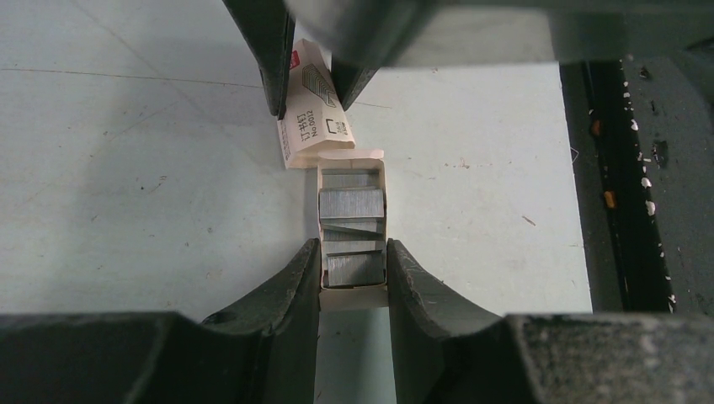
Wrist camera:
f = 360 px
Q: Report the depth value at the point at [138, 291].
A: Close to 5.6 inches.
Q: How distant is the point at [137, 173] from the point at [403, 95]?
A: The distance is about 5.2 inches.
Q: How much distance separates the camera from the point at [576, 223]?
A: About 6.6 inches.
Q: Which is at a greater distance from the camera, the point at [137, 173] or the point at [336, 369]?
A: That's the point at [137, 173].
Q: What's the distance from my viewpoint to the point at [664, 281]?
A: The point at [664, 281] sits about 6.2 inches away.
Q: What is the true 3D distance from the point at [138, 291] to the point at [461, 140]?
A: About 6.2 inches, straight-line.
